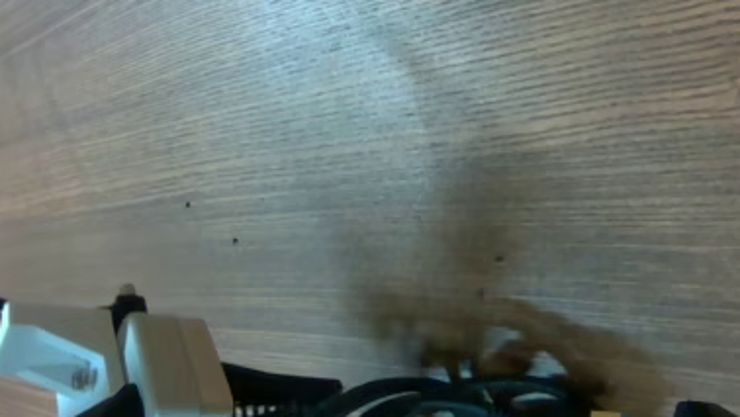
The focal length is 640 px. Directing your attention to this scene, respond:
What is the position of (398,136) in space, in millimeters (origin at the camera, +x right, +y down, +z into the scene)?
(12, -30, 262)

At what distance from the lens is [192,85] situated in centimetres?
32.1

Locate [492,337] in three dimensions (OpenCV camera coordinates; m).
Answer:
(0.052, 0.054, 0.265)

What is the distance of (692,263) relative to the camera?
8.26 inches

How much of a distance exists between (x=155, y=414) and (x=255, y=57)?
6.86 inches

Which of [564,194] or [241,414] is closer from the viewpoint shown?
[564,194]

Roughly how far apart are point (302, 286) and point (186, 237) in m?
0.082

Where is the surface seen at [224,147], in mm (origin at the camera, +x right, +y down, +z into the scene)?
(-72, -30, 322)

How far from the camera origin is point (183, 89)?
0.327m

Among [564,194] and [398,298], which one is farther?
[398,298]

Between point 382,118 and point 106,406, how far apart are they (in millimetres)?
191

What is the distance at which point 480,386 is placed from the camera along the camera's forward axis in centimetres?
25.8

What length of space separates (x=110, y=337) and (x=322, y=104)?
135 millimetres

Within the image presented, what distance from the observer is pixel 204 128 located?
32.6 centimetres

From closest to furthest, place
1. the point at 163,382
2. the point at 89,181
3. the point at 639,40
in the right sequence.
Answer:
the point at 163,382
the point at 639,40
the point at 89,181

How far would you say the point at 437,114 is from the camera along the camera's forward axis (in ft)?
0.816

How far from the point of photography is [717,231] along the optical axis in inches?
7.97

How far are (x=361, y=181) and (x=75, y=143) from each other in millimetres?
210

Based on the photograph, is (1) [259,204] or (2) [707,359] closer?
(2) [707,359]

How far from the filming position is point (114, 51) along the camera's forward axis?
1.142 feet

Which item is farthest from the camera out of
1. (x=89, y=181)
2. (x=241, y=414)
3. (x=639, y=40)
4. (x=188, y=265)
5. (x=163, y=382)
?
(x=89, y=181)

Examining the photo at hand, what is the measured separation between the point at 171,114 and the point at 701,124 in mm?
254

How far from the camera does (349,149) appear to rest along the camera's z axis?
0.278 meters
